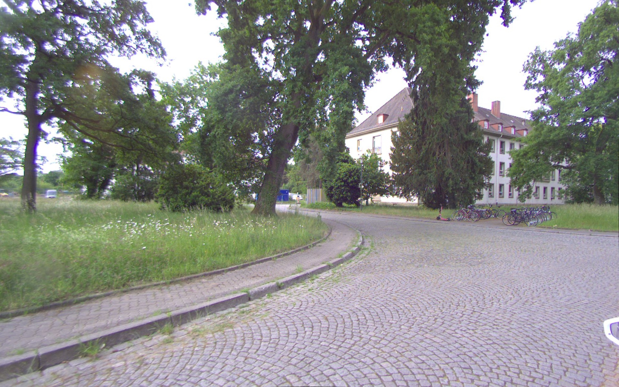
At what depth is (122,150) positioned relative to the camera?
24110mm

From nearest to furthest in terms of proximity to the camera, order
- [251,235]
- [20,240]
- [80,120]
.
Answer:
1. [20,240]
2. [251,235]
3. [80,120]

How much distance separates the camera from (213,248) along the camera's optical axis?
709cm

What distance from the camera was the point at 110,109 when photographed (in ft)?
59.4

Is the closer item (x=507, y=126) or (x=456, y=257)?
(x=456, y=257)

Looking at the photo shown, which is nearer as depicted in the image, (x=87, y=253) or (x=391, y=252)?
(x=87, y=253)

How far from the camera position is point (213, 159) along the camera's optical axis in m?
18.3

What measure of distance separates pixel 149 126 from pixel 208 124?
739 cm

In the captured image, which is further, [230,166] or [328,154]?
[230,166]

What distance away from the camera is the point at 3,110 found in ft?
52.5

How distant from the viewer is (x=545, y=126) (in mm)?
38066

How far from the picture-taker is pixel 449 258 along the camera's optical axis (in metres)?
8.17

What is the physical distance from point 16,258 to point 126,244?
1486 mm

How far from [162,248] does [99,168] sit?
39891 mm

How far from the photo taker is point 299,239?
380 inches

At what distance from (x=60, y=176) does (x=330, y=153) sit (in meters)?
41.5

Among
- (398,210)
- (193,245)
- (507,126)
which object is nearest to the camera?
(193,245)

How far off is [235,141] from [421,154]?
1859 centimetres

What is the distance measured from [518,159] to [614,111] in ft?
35.0

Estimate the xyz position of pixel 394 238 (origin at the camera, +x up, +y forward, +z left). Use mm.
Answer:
(-1534, 11908, -3101)

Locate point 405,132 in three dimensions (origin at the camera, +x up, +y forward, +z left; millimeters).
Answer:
(6574, 34216, -10043)

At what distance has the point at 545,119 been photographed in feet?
112

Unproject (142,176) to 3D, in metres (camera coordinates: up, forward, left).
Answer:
(2.29, 39.19, 20.91)
